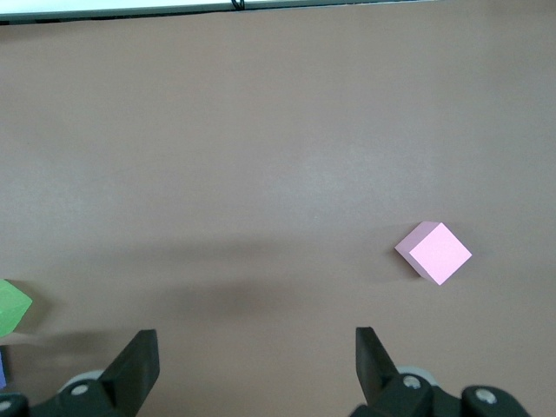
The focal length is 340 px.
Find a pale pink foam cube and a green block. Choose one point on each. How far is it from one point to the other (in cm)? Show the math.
Pale pink foam cube: at (431, 248), depth: about 43.8 cm
Green block: at (14, 301), depth: about 49.8 cm
Offset in the image plane: about 60.2 cm
Depth offset = 49.8 - 43.8 = 6.0 cm
Straight-line distance = sqrt(offset in the image plane^2 + depth offset^2) = sqrt(60.2^2 + 6.0^2) = 60.5 cm
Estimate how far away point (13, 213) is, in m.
0.528
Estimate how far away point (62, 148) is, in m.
0.526
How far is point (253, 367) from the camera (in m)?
0.511
